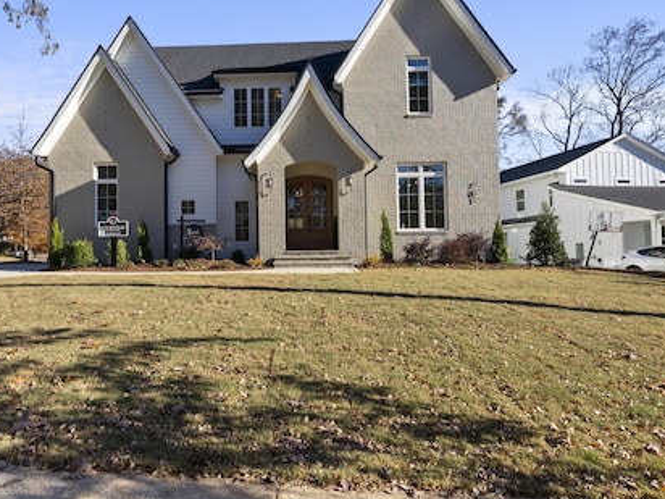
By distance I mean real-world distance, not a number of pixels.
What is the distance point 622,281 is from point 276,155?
985 centimetres

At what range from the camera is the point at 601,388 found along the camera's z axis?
5.73 metres

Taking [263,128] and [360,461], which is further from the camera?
[263,128]

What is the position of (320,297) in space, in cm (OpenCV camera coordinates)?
(-25, 89, 995)

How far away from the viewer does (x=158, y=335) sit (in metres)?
6.82

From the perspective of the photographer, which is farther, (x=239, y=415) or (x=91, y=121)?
(x=91, y=121)

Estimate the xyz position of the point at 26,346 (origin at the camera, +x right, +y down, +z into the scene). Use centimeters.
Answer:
(-366, 116, 608)

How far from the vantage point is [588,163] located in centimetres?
3040

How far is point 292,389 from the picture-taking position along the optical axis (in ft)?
16.7

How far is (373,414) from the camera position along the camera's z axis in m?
4.68

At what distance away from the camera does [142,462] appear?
358 centimetres

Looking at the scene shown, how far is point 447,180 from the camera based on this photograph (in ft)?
60.8

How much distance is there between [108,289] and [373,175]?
10119 millimetres

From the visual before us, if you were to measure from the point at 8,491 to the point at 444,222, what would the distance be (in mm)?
16518

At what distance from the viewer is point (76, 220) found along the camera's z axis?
1709 cm

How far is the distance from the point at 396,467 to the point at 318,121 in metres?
14.0

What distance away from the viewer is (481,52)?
18.7 metres

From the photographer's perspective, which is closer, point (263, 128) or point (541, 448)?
point (541, 448)

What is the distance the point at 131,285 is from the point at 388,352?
723cm

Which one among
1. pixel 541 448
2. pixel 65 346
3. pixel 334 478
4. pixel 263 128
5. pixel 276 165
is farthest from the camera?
pixel 263 128

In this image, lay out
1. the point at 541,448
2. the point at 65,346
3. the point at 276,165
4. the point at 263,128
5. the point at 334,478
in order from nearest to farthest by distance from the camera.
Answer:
1. the point at 334,478
2. the point at 541,448
3. the point at 65,346
4. the point at 276,165
5. the point at 263,128

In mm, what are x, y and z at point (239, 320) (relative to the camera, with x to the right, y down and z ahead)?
(-1384, 1042, 7836)

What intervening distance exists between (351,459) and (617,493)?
1.71m
